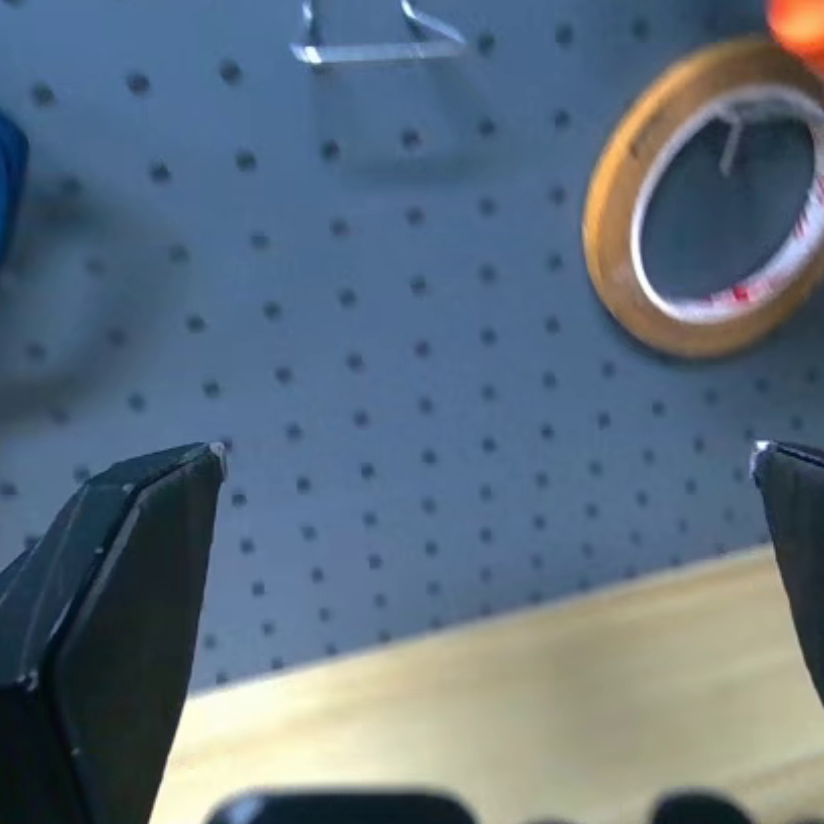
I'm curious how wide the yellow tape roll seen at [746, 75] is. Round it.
10 cm.
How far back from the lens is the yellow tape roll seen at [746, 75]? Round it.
24 cm.
